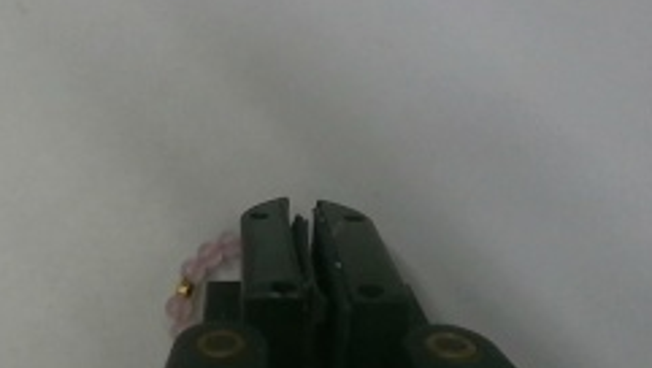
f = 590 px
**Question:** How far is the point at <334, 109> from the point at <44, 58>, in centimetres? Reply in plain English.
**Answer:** Straight-line distance, the point at <334, 109> to the point at <44, 58>: 6.2 cm.

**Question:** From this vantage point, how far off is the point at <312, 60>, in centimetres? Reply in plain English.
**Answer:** The estimated depth of the point at <312, 60> from the camera is 13.0 cm.

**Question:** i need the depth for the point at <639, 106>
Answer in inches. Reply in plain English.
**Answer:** Measured from the camera, the point at <639, 106> is 5.5 in away.

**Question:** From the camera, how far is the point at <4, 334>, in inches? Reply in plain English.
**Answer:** Measured from the camera, the point at <4, 334> is 3.9 in away.

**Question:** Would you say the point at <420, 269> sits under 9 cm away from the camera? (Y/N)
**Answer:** N.

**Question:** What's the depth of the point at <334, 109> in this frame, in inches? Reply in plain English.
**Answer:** Relative to the camera, the point at <334, 109> sits at a depth of 5.0 in.

